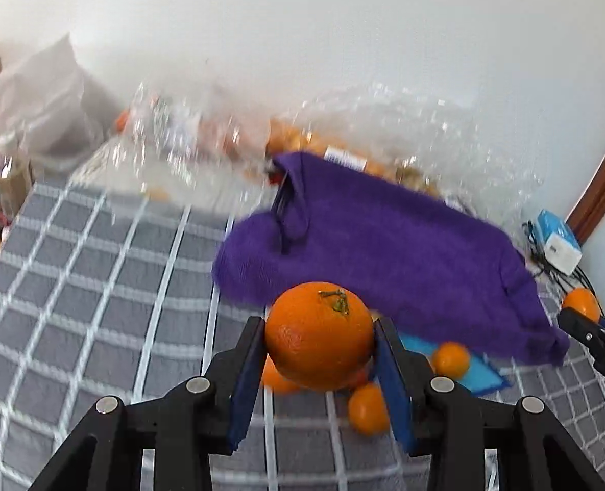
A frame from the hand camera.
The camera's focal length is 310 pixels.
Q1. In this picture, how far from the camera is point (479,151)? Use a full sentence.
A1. The range from the camera to point (479,151) is 440 mm.

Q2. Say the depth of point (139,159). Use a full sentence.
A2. Measured from the camera, point (139,159) is 279 mm away.

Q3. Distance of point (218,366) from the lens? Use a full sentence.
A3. The range from the camera to point (218,366) is 86 mm.

